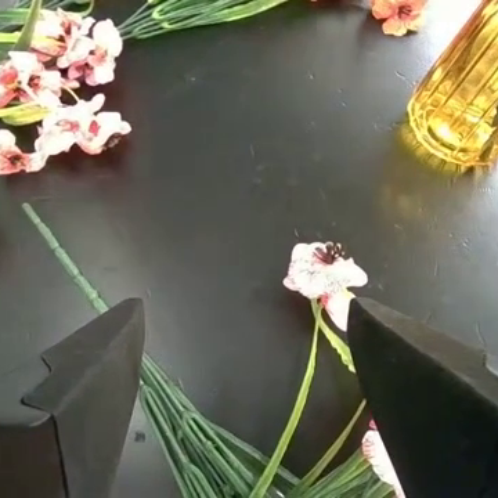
- Before grasping the green stem at (267, 475), should you move the gripper right?
- Yes
- To aim straight at the green stem at (267, 475), how far up or down in the tool frame should the gripper travel? (Unit: metres) Answer in a sentence.
- According to the wrist camera, the green stem at (267, 475) sits relative to the claw's center line at 0.102 metres down.
- How far ahead along the tool axis is the green stem at (267, 475) from the TCP? (Unit: metres) Answer in a sentence.
- The remaining forward travel before the fingers are even with the green stem at (267, 475) is 0.048 metres.
